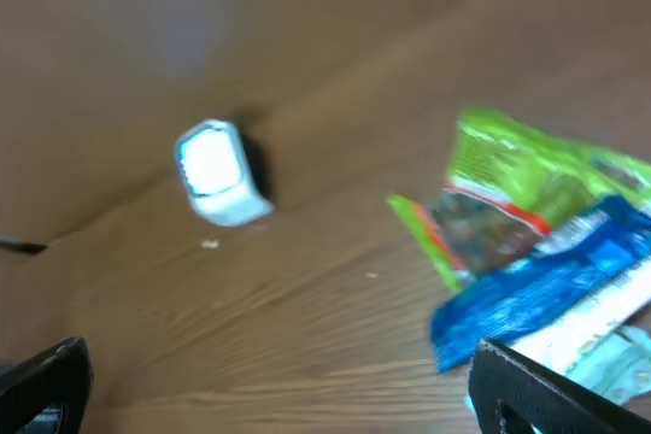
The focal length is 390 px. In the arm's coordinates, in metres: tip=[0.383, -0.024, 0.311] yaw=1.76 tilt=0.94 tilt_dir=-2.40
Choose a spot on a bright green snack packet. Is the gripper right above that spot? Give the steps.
Bright green snack packet: pixel (529, 176)
Spot straight below the gripper: (490, 352)
Offset right in the image: about 0.056 m
Offset up in the image: about 0.140 m
Image right, in the arm's axes = (cos(yaw), sin(yaw)) = (cos(1.76), sin(1.76)) = (-0.188, 0.982)
Image up, in the arm's axes = (-sin(yaw), cos(yaw)) = (-0.982, -0.188)
Move = offset right * image right + offset up * image up = 0.056 * (-0.188, 0.982) + 0.140 * (-0.982, -0.188) = (-0.148, 0.029) m
New position = tip + move = (0.383, -0.024) + (-0.148, 0.029) = (0.235, 0.005) m
Length of the move = sqrt((-0.148)^2 + 0.029^2) = 0.151 m
Lined up (within 0.02 m)? 0.151 >= 0.02, so no
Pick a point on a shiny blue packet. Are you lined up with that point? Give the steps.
Shiny blue packet: pixel (521, 295)
Spot straight below the gripper: (490, 352)
Offset right in the image: about 0.035 m
Offset up in the image: about 0.041 m
Image right, in the arm's axes = (cos(yaw), sin(yaw)) = (cos(1.76), sin(1.76)) = (-0.188, 0.982)
Image up, in the arm's axes = (-sin(yaw), cos(yaw)) = (-0.982, -0.188)
Move = offset right * image right + offset up * image up = 0.035 * (-0.188, 0.982) + 0.041 * (-0.982, -0.188) = (-0.047, 0.027) m
New position = tip + move = (0.383, -0.024) + (-0.047, 0.027) = (0.336, 0.003) m
Length of the move = sqrt((-0.047)^2 + 0.027^2) = 0.054 m
Lined up (within 0.02 m)? 0.054 >= 0.02, so no
